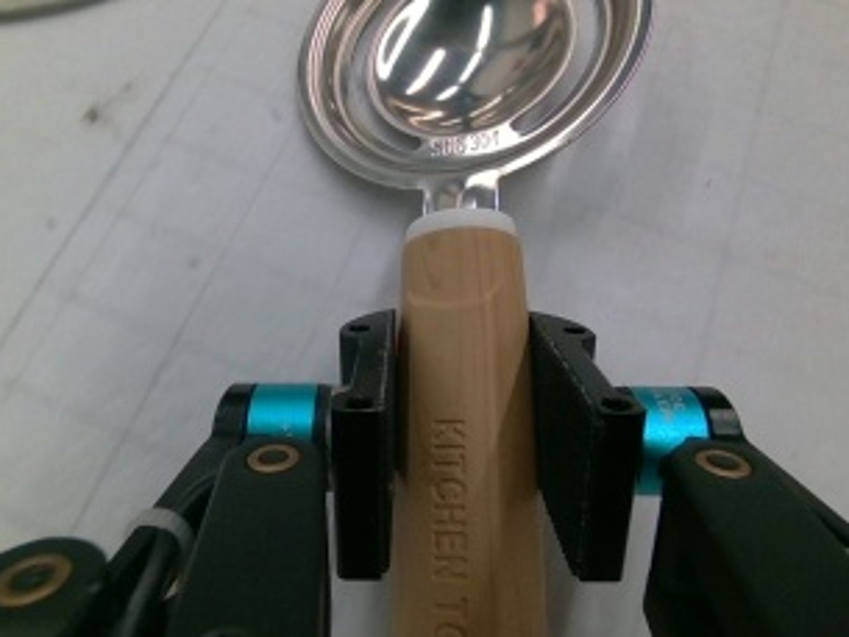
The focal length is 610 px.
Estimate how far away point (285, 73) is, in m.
0.140
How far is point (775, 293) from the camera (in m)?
0.125
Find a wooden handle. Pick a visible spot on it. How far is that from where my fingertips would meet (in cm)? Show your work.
Where the fingertips would meet: pixel (455, 374), depth ≈ 11.4 cm
Wooden handle: pixel (466, 541), depth ≈ 7.6 cm
Forward = object depth − fingertip depth = 7.6 − 11.4 = -3.8 cm
Right of the fingertips ≈ -0.2 cm
Down from the fingertips ≈ 1.9 cm
Distance = √(forward² + right² + down²) = √((-3.8)² + (-0.2)² + 1.9²) = 4.3 cm
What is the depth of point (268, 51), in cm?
14.2
